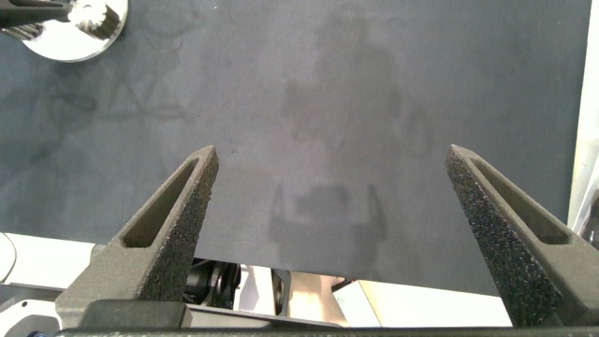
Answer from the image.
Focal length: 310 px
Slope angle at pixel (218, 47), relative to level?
Approximately 0°.
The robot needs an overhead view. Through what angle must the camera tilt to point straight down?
Approximately 4°.
